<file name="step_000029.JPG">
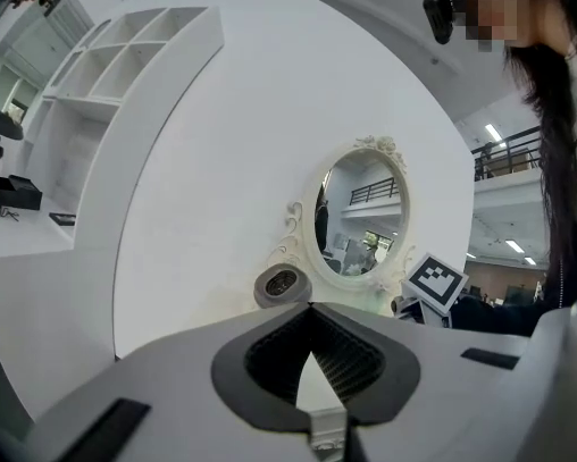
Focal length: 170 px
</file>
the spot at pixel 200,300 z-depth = 64.8 cm.
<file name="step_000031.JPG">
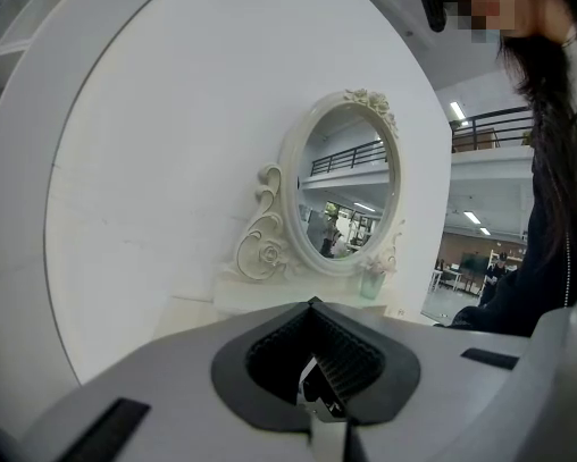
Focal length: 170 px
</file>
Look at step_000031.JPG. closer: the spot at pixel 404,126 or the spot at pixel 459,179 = The spot at pixel 404,126.
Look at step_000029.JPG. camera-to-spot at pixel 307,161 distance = 66.7 cm.
